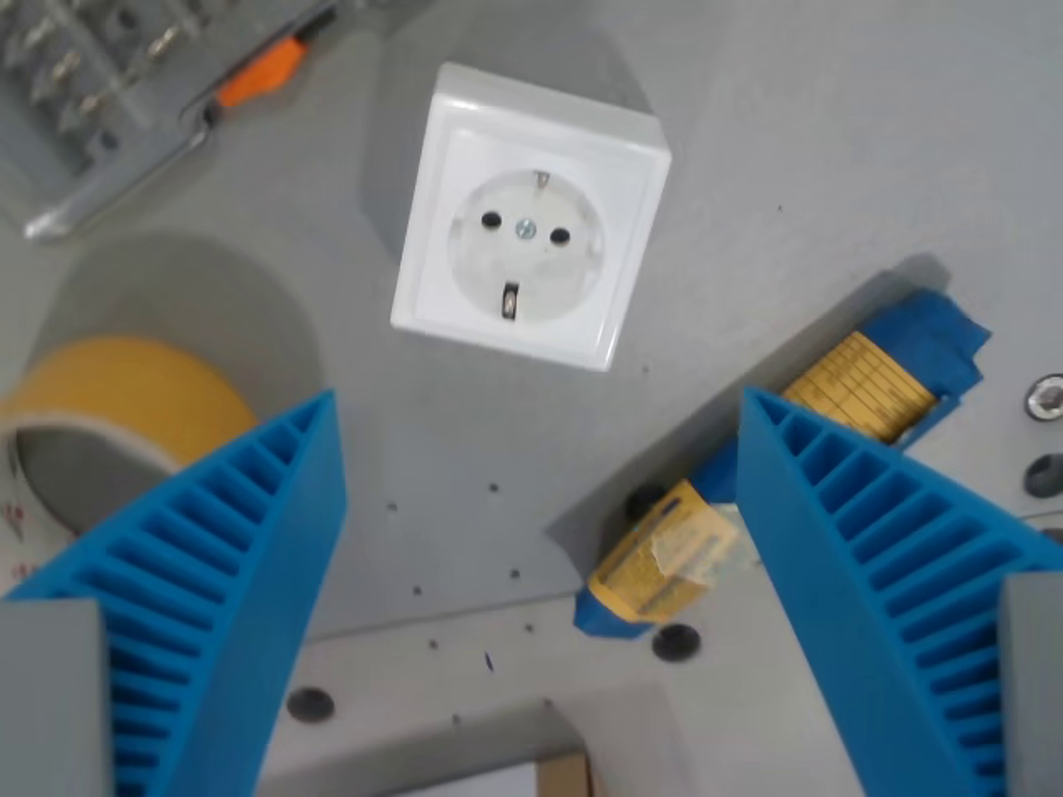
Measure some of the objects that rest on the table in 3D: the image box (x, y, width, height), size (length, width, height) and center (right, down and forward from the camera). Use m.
1. white power socket: [392, 65, 279, 305], [0.062, 0.059, 0.050], [-0.001, -0.051, 0.275] m

